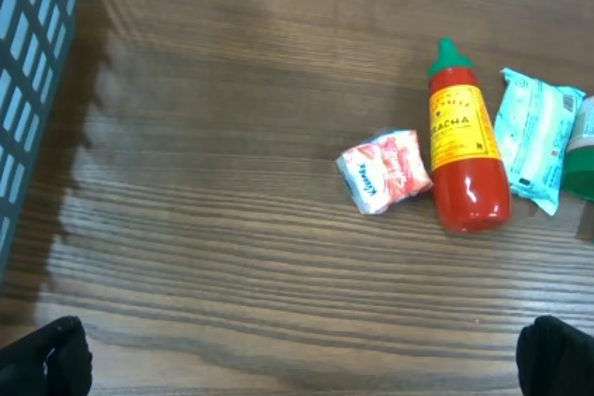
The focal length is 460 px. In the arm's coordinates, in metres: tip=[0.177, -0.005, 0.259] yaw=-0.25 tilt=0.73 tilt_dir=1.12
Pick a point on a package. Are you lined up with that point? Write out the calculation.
Package: at (539, 106)
Where the gripper would land if it went straight down: (244, 308)
Error right in the picture ≈ 0.264 m
Error up in the picture ≈ 0.185 m
Picture right, in the arm's axes = (cos(yaw), sin(yaw)) = (cos(-0.25), sin(-0.25)) = (0.969, -0.247)
Picture up, in the arm's axes = (-sin(yaw), cos(yaw)) = (0.247, 0.969)
Move = error right · picture right + error up · picture up = 0.264 · (0.969, -0.247) + 0.185 · (0.247, 0.969) = (0.302, 0.114) m
New position = tip + move = (0.177, -0.005) + (0.302, 0.114) = (0.479, 0.109) m
Distance to move = √(0.302² + 0.114²) = 0.323 m
Lined up (within 0.02 m)? 0.323 ≥ 0.02, so no
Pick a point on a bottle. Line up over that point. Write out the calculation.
Bottle: at (468, 165)
Where the gripper would land if it went straight down: (244, 308)
Error right in the picture ≈ 0.171 m
Error up in the picture ≈ 0.114 m
Picture right, in the arm's axes = (cos(yaw), sin(yaw)) = (cos(-0.25), sin(-0.25)) = (0.969, -0.247)
Picture up, in the arm's axes = (-sin(yaw), cos(yaw)) = (0.247, 0.969)
Move = error right · picture right + error up · picture up = 0.171 · (0.969, -0.247) + 0.114 · (0.247, 0.969) = (0.194, 0.068) m
New position = tip + move = (0.177, -0.005) + (0.194, 0.068) = (0.371, 0.063) m
Distance to move = √(0.194² + 0.068²) = 0.206 m
Lined up already (within 0.02 m)? 0.206 ≥ 0.02, so no
